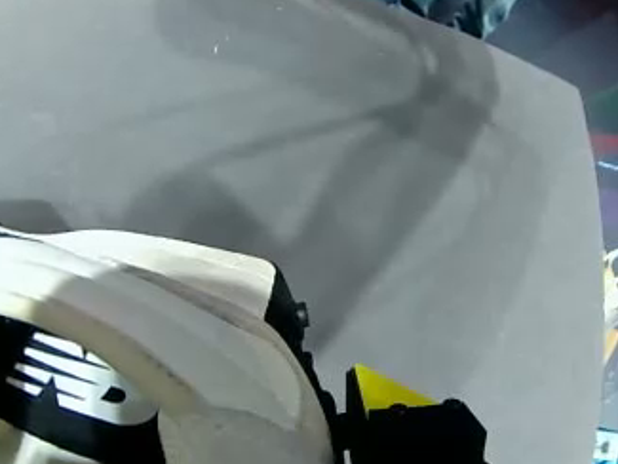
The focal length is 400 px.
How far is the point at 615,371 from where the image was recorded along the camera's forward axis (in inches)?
67.02

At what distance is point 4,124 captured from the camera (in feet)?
0.929

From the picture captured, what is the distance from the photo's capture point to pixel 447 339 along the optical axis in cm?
40.4

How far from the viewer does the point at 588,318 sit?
0.504 meters

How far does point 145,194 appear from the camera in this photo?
32.3 centimetres

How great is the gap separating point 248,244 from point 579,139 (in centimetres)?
57.4

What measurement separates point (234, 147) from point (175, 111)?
65 millimetres

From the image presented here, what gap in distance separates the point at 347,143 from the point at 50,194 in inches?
11.24

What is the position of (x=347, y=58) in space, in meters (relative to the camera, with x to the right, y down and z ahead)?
(0.040, -0.191, 0.413)

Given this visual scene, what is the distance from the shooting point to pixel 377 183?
402 mm

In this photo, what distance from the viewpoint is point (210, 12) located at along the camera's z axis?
366 mm

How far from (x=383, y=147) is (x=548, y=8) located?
8.288 feet

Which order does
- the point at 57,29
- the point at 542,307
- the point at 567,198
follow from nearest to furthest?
the point at 57,29
the point at 542,307
the point at 567,198

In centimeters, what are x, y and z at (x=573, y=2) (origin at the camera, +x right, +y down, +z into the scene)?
(193.8, -170.3, 215.2)

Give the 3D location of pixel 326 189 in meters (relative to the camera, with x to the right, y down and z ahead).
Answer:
(0.016, -0.041, 0.381)

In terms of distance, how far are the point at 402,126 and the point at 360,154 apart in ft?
0.220

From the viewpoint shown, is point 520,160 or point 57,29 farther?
point 520,160

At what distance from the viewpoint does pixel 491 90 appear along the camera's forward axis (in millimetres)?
490

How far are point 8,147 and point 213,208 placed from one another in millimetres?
206

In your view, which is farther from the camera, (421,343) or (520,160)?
(520,160)

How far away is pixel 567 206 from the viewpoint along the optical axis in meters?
0.517

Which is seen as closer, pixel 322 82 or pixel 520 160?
pixel 322 82

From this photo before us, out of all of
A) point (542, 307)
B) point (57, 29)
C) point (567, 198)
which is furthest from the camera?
point (567, 198)
